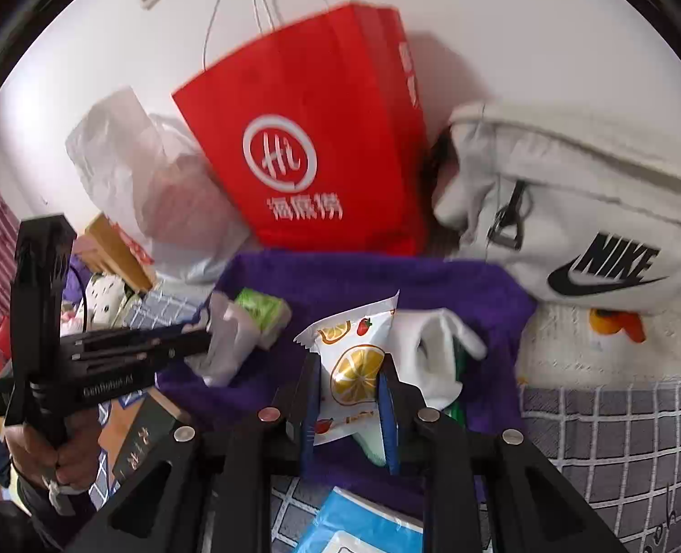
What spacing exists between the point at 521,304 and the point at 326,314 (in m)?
0.195

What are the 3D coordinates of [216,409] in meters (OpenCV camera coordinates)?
(-0.123, 0.129, 0.233)

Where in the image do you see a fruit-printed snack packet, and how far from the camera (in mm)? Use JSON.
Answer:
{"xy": [352, 349], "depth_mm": 102}

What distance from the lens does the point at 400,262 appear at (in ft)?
0.895

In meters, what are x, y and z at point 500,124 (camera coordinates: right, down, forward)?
(0.122, -0.120, 0.167)

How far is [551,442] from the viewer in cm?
14.0

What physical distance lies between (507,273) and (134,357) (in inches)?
11.49

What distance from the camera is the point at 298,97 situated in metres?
0.196

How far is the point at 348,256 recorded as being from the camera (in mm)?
299

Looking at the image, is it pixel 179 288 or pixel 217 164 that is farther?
pixel 179 288

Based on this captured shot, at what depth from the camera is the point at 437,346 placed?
7.23 inches

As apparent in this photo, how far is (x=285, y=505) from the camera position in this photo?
173mm

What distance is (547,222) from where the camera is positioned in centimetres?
17.9

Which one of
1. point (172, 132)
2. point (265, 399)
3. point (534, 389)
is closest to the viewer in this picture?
point (534, 389)

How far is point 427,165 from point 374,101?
119mm

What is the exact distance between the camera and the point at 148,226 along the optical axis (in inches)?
11.68

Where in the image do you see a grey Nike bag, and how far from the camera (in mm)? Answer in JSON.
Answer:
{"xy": [570, 209], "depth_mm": 160}

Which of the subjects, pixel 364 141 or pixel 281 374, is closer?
pixel 364 141

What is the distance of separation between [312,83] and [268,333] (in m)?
0.238
